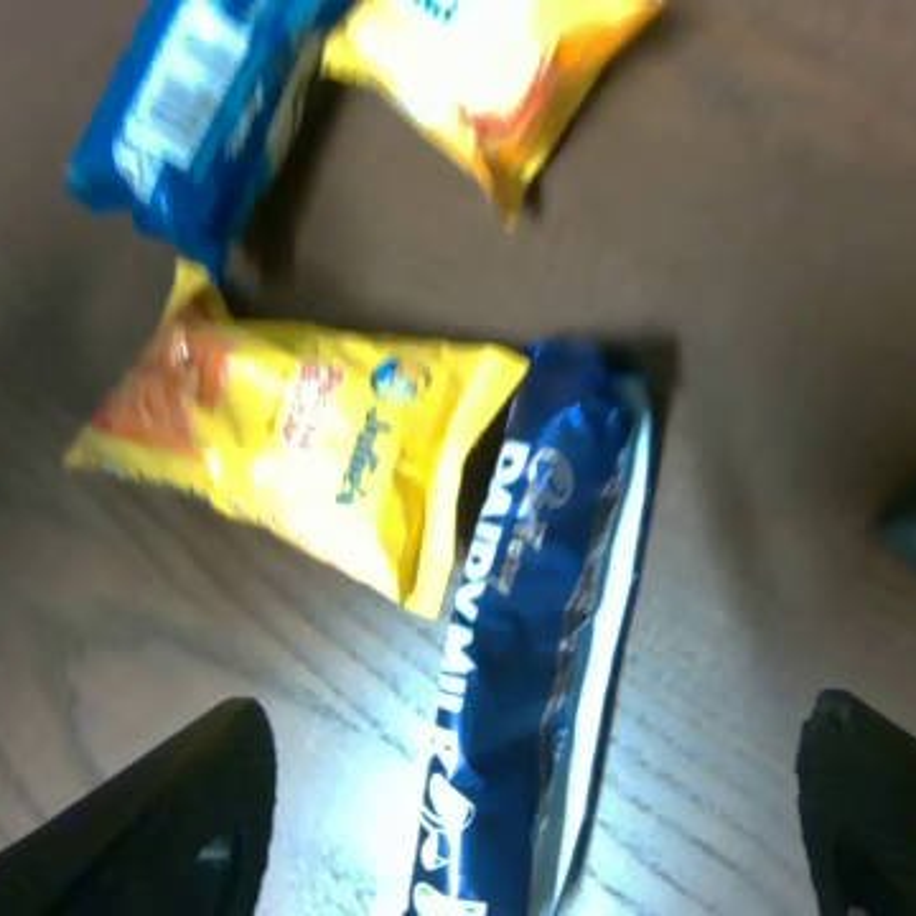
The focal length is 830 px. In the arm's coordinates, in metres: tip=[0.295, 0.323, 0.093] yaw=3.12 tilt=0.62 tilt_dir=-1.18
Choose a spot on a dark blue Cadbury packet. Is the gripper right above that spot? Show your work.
Dark blue Cadbury packet: at (553, 558)
Where the gripper would land: (655, 661)
Gap right in the picture ≈ -0.020 m
Gap up in the picture ≈ 0.024 m
Picture right, in the arm's axes = (cos(yaw), sin(yaw)) = (cos(3.12), sin(3.12)) = (-1.000, 0.022)
Picture up, in the arm's axes = (-sin(yaw), cos(yaw)) = (-0.022, -1.000)
Move = gap right · picture right + gap up · picture up = -0.020 · (-1.000, 0.022) + 0.024 · (-0.022, -1.000) = (0.019, -0.024) m
Target = tip + move = (0.295, 0.323) + (0.019, -0.024) = (0.314, 0.299) m
Distance to move = √(0.019² + (-0.024)²) = 0.031 m
Lined up (within 0.02 m)? 0.031 ≥ 0.02, so no
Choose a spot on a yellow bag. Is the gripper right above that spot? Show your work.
Yellow bag: at (311, 423)
Where the gripper would land: (655, 661)
Gap right in the picture ≈ -0.075 m
Gap up in the picture ≈ 0.054 m
Picture right, in the arm's axes = (cos(yaw), sin(yaw)) = (cos(3.12), sin(3.12)) = (-1.000, 0.022)
Picture up, in the arm's axes = (-sin(yaw), cos(yaw)) = (-0.022, -1.000)
Move = gap right · picture right + gap up · picture up = -0.075 · (-1.000, 0.022) + 0.054 · (-0.022, -1.000) = (0.074, -0.056) m
Target = tip + move = (0.295, 0.323) + (0.074, -0.056) = (0.369, 0.267) m
Distance to move = √(0.074² + (-0.056)²) = 0.093 m
Lined up (within 0.02 m)? 0.093 ≥ 0.02, so no
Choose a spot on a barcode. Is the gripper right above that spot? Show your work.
Barcode: at (187, 85)
Where the gripper would land: (655, 661)
Gap right in the picture ≈ -0.102 m
Gap up in the picture ≈ 0.134 m
Picture right, in the arm's axes = (cos(yaw), sin(yaw)) = (cos(3.12), sin(3.12)) = (-1.000, 0.022)
Picture up, in the arm's axes = (-sin(yaw), cos(yaw)) = (-0.022, -1.000)
Move = gap right · picture right + gap up · picture up = -0.102 · (-1.000, 0.022) + 0.134 · (-0.022, -1.000) = (0.099, -0.136) m
Target = tip + move = (0.295, 0.323) + (0.099, -0.136) = (0.394, 0.187) m
Distance to move = √(0.099² + (-0.136)²) = 0.168 m
Lined up (within 0.02 m)? 0.168 ≥ 0.02, so no
